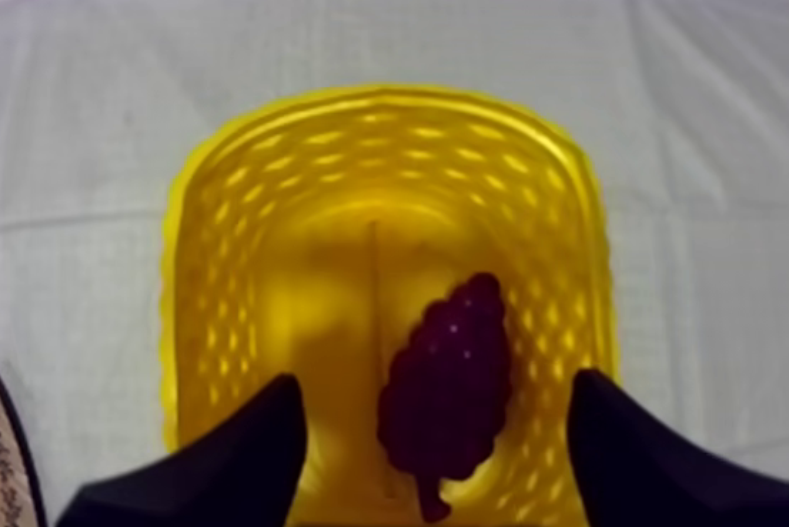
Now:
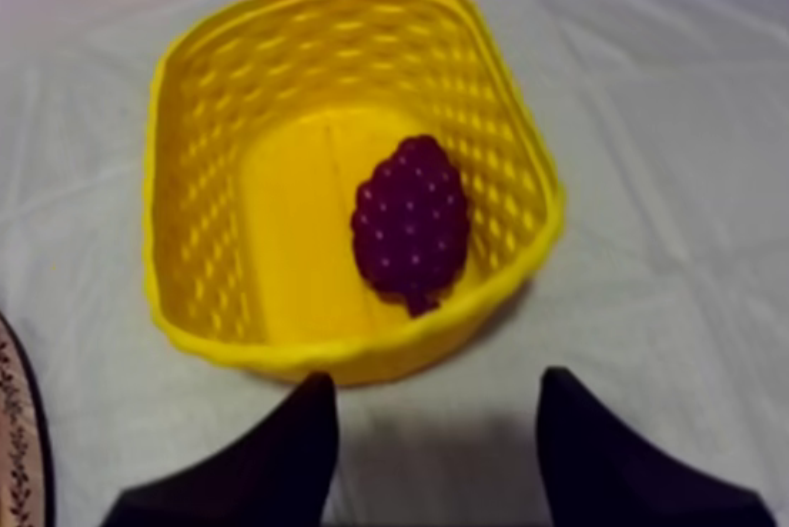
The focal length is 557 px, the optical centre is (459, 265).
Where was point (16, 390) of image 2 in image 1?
[5, 448]
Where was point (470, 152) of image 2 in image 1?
[533, 329]
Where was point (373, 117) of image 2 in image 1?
[428, 218]
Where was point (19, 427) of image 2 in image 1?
[12, 490]
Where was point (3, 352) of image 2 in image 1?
out of view
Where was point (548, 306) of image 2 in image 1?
hidden
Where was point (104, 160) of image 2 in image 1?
[101, 184]
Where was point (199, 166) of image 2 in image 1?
[219, 291]
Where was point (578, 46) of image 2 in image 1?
[675, 163]
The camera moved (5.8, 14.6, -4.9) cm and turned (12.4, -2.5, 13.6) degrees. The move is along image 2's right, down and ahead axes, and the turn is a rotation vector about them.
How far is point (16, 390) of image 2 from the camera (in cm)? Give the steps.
In image 1: (5, 448)
Lens distortion: too large to triangulate
Estimated depth ≈ 26.8 cm
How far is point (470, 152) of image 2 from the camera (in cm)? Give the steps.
In image 1: (533, 329)
Lens distortion: small
Corrected for the turn = (533, 329) rotated by (-12.4, 2.5, -13.6) degrees = (590, 432)
Parallax in y = 432 - 152 = 280 px
Pixels from centre = 432 - 265 = 167 px
Depth = (focal length × move down - pixels from centre × move ahead) / parallax = (557 × 14.6 - 167 × (-4.9)) / 280 = (8132.2 - (-818.3)) / 280 = 8950.5 / 280 = 32.0 cm
